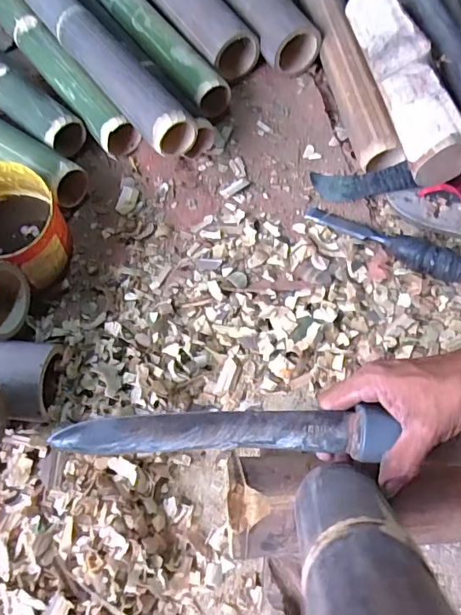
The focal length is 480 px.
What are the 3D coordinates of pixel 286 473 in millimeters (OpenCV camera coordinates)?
(47, 138, 410)

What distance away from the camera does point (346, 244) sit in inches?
22.81

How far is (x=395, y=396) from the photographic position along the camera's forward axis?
33.7 centimetres

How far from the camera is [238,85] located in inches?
27.16

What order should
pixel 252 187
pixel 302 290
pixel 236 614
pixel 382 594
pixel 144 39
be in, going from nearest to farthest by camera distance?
pixel 382 594, pixel 236 614, pixel 302 290, pixel 252 187, pixel 144 39

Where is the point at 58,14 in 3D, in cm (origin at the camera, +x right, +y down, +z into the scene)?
(-24.6, -42.0, 66.2)

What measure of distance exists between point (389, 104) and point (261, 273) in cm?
25.2

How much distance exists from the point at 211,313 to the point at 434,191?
1.031 feet

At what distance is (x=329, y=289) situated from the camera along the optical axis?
0.558 metres

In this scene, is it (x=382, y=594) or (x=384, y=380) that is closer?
(x=382, y=594)

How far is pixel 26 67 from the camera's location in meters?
0.743

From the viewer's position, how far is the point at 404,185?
1.929 feet

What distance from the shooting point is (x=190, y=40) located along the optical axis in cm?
68.0

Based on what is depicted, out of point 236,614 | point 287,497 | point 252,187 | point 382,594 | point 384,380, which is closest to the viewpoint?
point 382,594

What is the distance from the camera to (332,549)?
0.254 metres

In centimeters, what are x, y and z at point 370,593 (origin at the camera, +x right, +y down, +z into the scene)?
(5.8, 11.8, 20.6)

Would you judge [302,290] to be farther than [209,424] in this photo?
Yes

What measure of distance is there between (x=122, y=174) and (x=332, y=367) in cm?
37.8

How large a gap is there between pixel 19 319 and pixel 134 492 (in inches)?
8.54

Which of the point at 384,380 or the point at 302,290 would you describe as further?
the point at 302,290

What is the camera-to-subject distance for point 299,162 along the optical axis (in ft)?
2.084

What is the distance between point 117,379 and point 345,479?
0.894 ft

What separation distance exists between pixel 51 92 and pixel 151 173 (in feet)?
0.771
